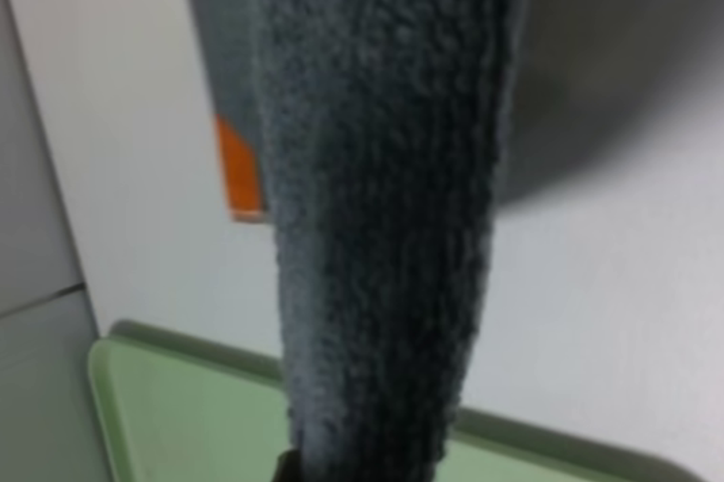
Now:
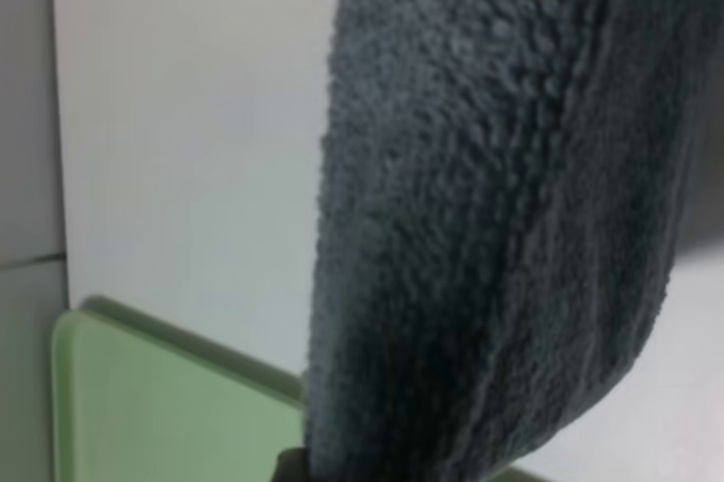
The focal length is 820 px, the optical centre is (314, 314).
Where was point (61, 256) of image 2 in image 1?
[81, 286]
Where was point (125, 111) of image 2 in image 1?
[113, 130]
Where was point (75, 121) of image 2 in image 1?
[68, 148]
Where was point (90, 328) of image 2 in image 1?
[122, 352]
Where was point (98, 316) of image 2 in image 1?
[127, 341]
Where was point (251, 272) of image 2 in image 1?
[266, 273]
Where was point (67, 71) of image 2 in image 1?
[50, 99]
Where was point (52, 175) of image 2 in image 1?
[57, 206]
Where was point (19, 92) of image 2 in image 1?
[8, 130]
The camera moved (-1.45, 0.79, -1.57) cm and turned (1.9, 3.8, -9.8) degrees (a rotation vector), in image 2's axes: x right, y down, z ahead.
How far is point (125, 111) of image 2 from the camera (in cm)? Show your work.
Match in image 1: (113, 130)
Lens distortion: small
With the camera's turn undone = (113, 130) rotated by (-1.9, -3.8, 9.8) degrees = (89, 119)
Shift in x = 89 - 125 = -36 px
Pixels from centre = 89 - 314 = -225 px
Depth = (focal length × move right - pixels from centre × move ahead) / shift = (820 × (-1.45) - (-225) × (-1.57)) / (-36) = (-1189 - 353.25) / (-36) = -1542.25 / (-36) = 42.8 cm
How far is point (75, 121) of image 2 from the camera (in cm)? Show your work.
Match in image 1: (68, 148)
Lens distortion: small
With the camera's turn undone = (68, 148) rotated by (-1.9, -3.8, 9.8) degrees = (40, 128)
Shift in x = 40 - 75 = -35 px
Pixels from centre = 40 - 314 = -274 px
Depth = (focal length × move right - pixels from centre × move ahead) / shift = (820 × (-1.45) - (-274) × (-1.57)) / (-35) = (-1189 - 430.18) / (-35) = -1619.18 / (-35) = 46.3 cm
